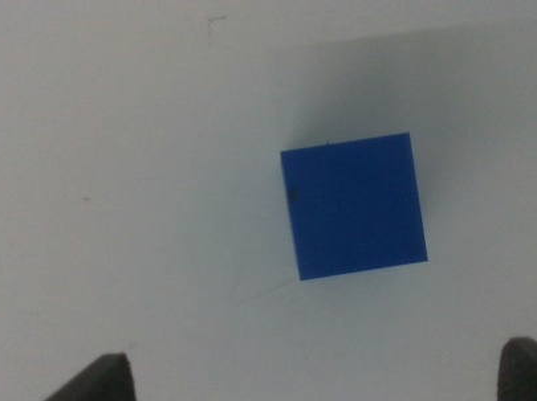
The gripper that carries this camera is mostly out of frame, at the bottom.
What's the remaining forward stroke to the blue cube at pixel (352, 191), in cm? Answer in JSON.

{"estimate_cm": 11.8}

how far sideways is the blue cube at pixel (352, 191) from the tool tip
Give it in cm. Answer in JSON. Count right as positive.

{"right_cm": 1.5}

